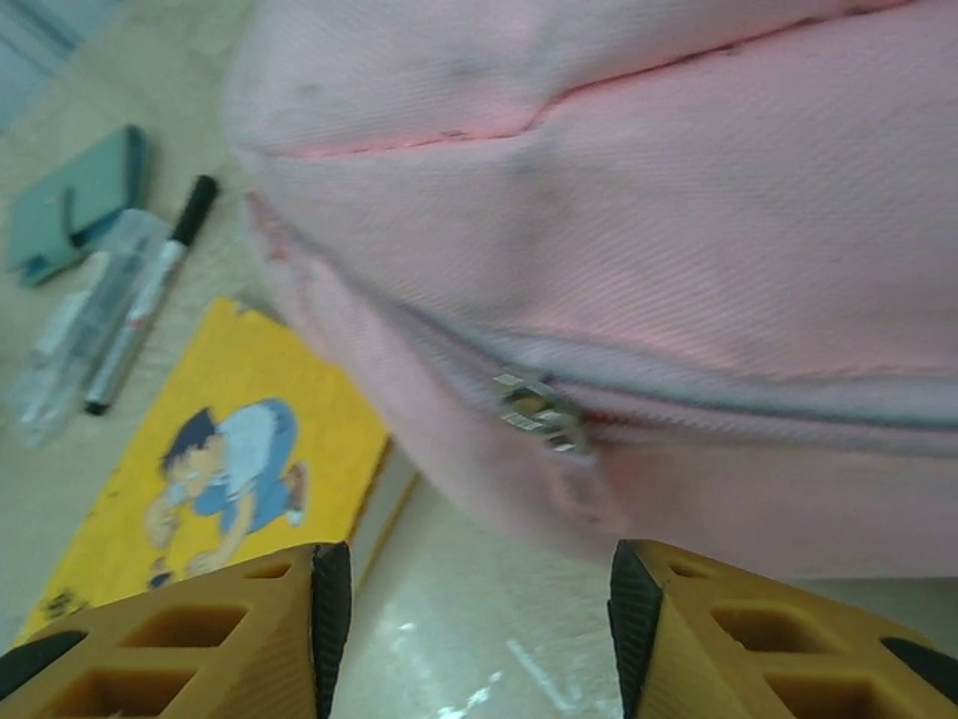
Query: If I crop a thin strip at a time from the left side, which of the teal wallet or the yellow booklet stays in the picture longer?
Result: the yellow booklet
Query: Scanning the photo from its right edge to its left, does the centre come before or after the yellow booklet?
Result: before
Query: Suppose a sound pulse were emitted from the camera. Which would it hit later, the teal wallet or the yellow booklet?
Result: the teal wallet
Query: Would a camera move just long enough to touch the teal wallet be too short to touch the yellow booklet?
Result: no
